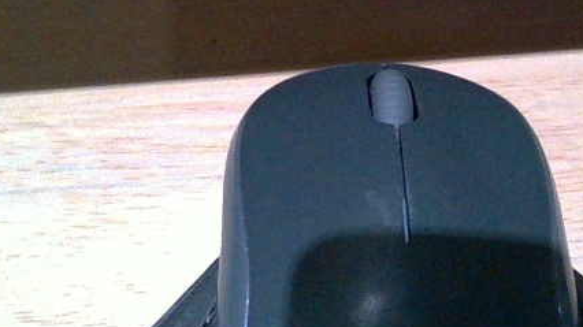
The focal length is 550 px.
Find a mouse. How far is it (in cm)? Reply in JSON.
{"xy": [398, 326], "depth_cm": 7.2}
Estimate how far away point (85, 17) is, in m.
0.133
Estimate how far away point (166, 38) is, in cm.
13.1
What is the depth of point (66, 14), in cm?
13.3
